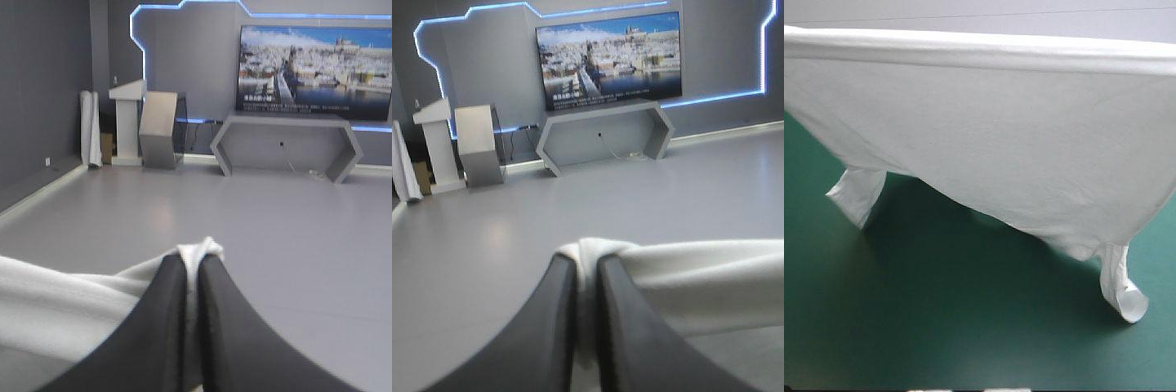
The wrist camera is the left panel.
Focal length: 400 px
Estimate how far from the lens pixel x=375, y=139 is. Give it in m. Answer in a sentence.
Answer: The camera is separated from pixel x=375, y=139 by 2.754 meters.
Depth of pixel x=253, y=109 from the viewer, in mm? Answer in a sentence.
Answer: Pixel x=253, y=109 is at a depth of 2727 millimeters.
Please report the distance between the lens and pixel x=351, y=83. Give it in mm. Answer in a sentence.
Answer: In this image, the depth of pixel x=351, y=83 is roughly 2625 millimeters.
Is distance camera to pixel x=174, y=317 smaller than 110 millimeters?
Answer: yes
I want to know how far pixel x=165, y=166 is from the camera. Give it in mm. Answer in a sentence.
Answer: The camera sees pixel x=165, y=166 at a depth of 2666 millimeters.
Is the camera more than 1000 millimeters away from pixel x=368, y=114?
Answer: yes
